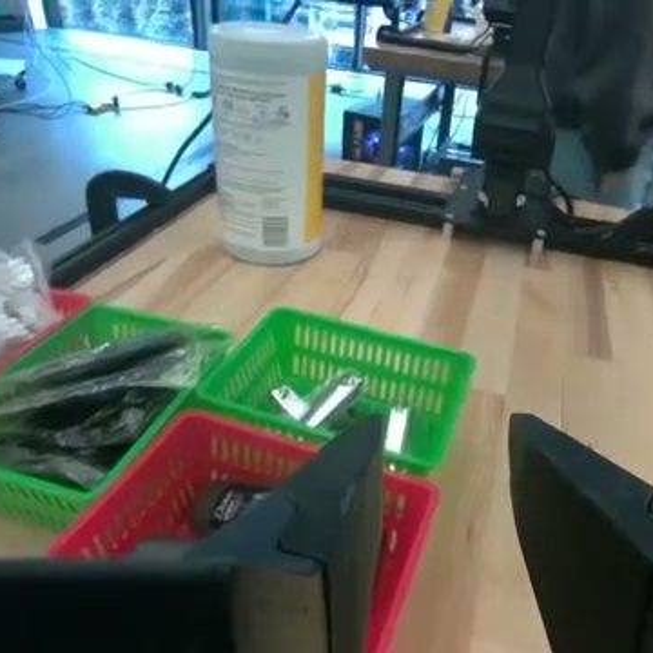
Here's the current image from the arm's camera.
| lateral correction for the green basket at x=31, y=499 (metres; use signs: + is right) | -0.200 |
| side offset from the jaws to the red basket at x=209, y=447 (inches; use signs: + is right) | -4.7 |
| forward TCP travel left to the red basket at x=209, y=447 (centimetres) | 19.6 |
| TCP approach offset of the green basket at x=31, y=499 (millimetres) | 154 |
